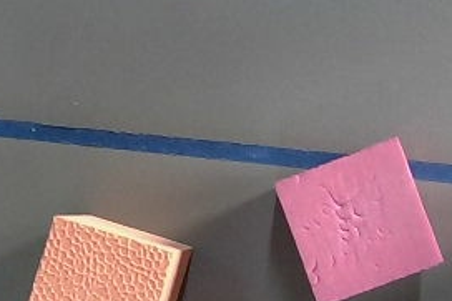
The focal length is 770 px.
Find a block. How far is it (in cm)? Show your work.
Pixel: (358, 222)
Opposite edges: (335, 161), (381, 285)
Apparent span = √((381 − 335)² + (285 − 161)²) = 132 px
Physical span ≈ 6.0 cm
Depth = focal length × physical span / apparent span = 770 × 6.0 / 132 = 35.0 cm
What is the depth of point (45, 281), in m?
0.360
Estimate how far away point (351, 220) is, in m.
0.348
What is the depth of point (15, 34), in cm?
42.3
